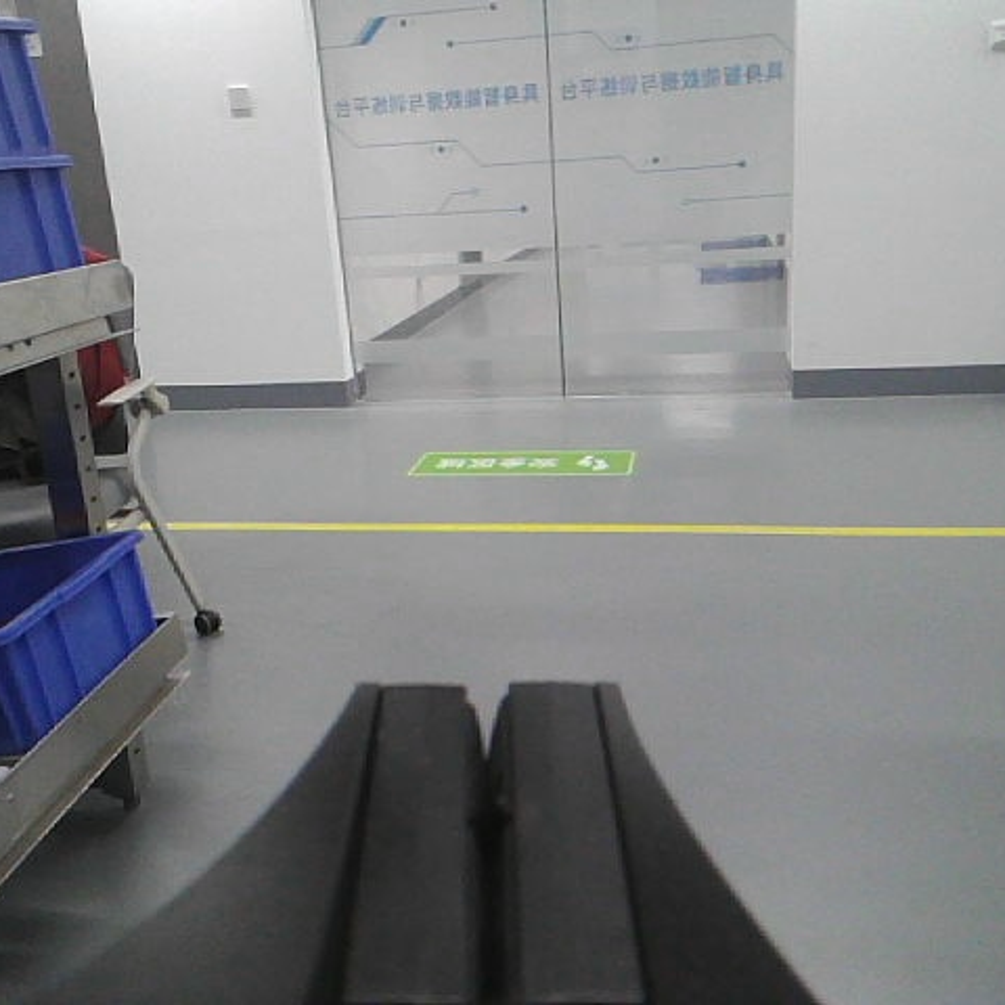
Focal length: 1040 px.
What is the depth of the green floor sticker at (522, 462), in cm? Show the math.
Real size ≈ 71.5 cm
Opposite edges: (417, 462), (633, 462)
Size in pixels = 633 − 417 = 216 px
Depth = focal length × real size / size in pixels = 1040 × 71.5 / 216 = 344.3 cm
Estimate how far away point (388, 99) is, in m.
3.994
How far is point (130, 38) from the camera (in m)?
4.023
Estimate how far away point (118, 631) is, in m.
1.531
